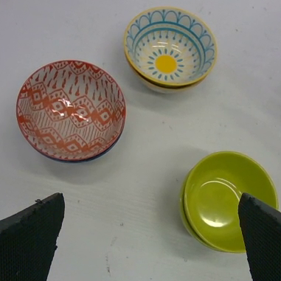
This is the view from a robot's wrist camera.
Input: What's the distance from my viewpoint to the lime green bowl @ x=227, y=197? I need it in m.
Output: About 0.370 m.
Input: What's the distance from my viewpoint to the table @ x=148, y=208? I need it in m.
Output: About 0.379 m.
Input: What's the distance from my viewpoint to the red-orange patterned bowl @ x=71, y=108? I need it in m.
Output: About 0.366 m.
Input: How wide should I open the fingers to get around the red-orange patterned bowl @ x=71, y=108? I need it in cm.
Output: About 11.9 cm.
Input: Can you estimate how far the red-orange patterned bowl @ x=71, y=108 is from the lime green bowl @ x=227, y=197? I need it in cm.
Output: About 23.0 cm.
